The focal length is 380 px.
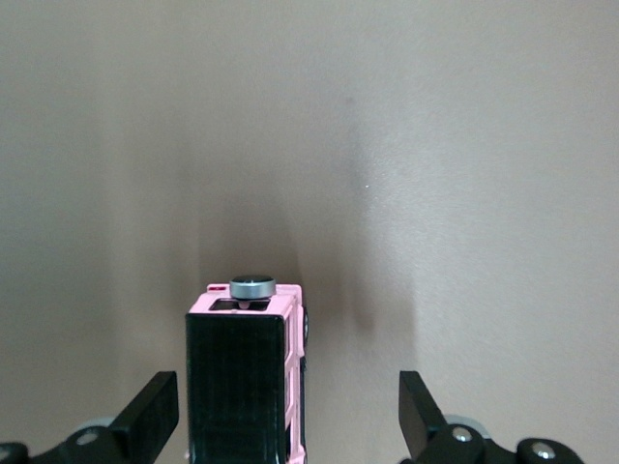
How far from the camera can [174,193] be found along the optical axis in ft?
0.652

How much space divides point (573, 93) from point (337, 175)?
0.122 m

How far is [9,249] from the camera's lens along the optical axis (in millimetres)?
207

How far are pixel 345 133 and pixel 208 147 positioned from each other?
0.072m

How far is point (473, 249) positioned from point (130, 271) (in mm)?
182

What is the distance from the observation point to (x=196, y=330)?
14.4cm

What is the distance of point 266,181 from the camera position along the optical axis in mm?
195

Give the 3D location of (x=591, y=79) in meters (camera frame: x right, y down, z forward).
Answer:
(0.136, -0.076, 0.181)

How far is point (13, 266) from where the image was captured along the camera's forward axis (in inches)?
8.17

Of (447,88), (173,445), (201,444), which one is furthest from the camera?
(173,445)

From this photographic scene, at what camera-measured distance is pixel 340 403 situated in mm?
198

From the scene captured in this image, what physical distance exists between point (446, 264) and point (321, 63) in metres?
0.120

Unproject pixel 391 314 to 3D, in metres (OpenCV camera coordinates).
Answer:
(0.041, 0.041, 0.194)

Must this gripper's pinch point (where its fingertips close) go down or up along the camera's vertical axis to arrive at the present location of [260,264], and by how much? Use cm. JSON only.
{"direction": "up", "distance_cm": 4.7}

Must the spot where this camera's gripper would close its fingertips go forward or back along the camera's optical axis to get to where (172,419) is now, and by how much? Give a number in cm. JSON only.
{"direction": "back", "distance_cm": 1.9}

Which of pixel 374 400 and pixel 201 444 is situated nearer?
pixel 201 444

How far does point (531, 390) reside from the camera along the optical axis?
0.626 feet

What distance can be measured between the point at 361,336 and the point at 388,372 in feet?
0.078

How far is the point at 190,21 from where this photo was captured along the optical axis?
0.634 feet

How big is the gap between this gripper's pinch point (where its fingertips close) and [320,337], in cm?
3.7

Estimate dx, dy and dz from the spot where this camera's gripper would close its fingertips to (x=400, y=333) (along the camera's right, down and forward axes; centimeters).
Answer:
(5.6, -1.2, 3.0)

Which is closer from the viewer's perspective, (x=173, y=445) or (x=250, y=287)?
(x=250, y=287)

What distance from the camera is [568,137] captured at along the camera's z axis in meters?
0.183

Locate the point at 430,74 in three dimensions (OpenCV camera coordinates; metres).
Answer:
(0.059, -0.081, 0.186)

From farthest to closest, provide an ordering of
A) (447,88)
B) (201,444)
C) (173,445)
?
1. (173,445)
2. (447,88)
3. (201,444)

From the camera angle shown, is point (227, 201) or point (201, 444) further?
point (227, 201)

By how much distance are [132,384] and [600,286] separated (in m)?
0.251
